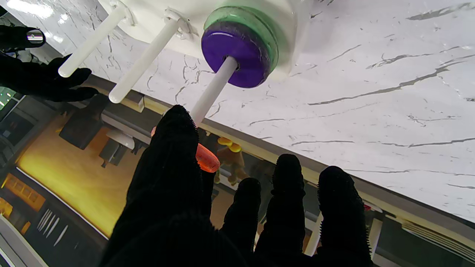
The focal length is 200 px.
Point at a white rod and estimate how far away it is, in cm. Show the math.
Location: (119, 92)
Edge pixels: (111, 101), (176, 21)
Size in the image = √((176 − 111)² + (101 − 21)²) = 103 px
Real size ≈ 8.7 cm
Distance = focal length × real size / size in the image = 200 × 8.7 / 103 = 16.9 cm
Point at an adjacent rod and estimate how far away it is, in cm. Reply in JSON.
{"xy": [226, 69], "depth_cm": 14.3}
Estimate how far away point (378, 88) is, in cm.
17.4
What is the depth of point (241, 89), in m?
0.297
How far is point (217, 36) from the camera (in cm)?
13.1
